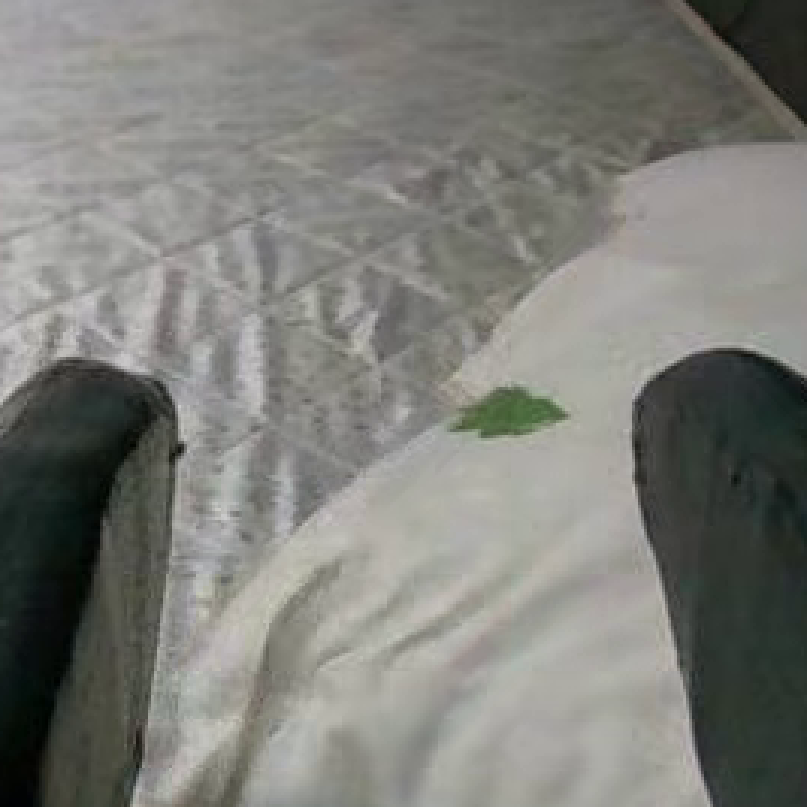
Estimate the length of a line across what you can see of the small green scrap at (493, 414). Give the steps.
Physical span ≈ 4.1 cm
Opposite edges: (459, 421), (554, 402)
Apparent span = √((554 − 459)² + (421 − 402)²) = 97 px
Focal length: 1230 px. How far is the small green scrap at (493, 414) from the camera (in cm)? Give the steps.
Depth = focal length × physical span ÷ apparent span = 1230 × 4.1 ÷ 97 = 52.0 cm
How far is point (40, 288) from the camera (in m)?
0.844
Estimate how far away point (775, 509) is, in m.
0.078
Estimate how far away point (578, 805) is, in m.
0.399
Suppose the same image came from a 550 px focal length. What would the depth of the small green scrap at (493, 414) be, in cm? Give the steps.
Depth = focal length × physical span ÷ apparent span = 550 × 4.1 ÷ 97 = 23.2 cm
